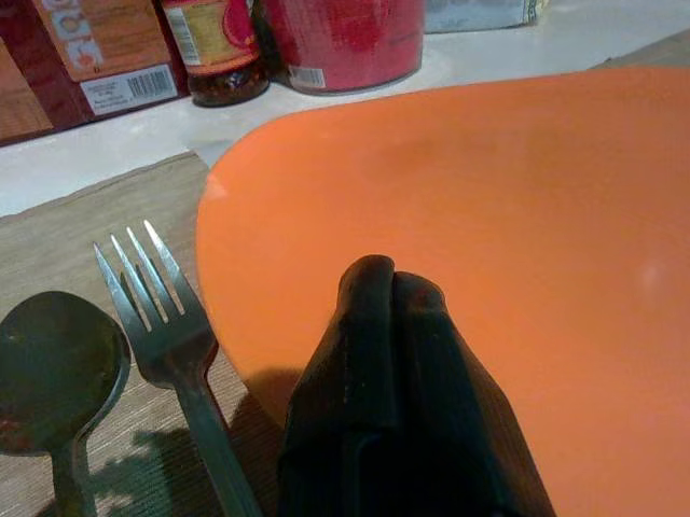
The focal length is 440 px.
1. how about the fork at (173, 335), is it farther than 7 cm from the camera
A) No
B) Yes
B) Yes
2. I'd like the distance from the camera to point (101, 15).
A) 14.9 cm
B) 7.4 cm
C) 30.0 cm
C) 30.0 cm
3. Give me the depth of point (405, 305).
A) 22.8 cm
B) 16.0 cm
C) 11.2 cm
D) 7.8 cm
D) 7.8 cm
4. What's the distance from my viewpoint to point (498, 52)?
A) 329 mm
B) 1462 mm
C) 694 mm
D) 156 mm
A) 329 mm
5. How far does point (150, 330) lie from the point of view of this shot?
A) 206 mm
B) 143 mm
B) 143 mm
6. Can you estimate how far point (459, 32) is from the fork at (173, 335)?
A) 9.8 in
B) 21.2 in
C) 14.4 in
C) 14.4 in
